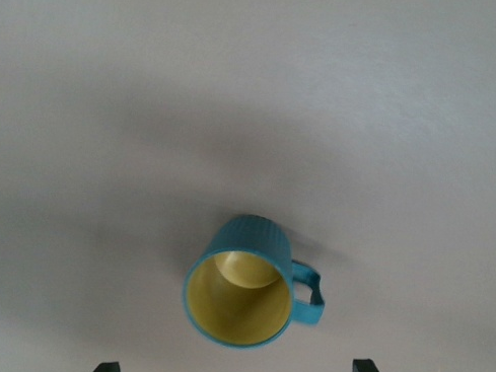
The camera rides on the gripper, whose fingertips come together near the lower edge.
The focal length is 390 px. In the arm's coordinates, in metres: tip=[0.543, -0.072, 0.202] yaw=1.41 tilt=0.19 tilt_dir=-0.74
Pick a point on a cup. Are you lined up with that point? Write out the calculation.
Cup: at (241, 304)
Spot straight below the gripper: (265, 258)
Error right in the picture ~ -0.026 m
Error up in the picture ~ -0.064 m
Picture right, in the arm's axes = (cos(yaw), sin(yaw)) = (cos(1.41), sin(1.41)) = (0.160, 0.987)
Picture up, in the arm's axes = (-sin(yaw), cos(yaw)) = (-0.987, 0.160)
Move = error right * picture right + error up * picture up = -0.026 * (0.160, 0.987) + (-0.064) * (-0.987, 0.160) = (0.059, -0.036) m
Target = tip + move = (0.543, -0.072) + (0.059, -0.036) = (0.602, -0.108) m
Length of the move = sqrt(0.059**2 + (-0.036)**2) = 0.069 m
Lined up (within 0.02 m)? 0.069 >= 0.02, so no
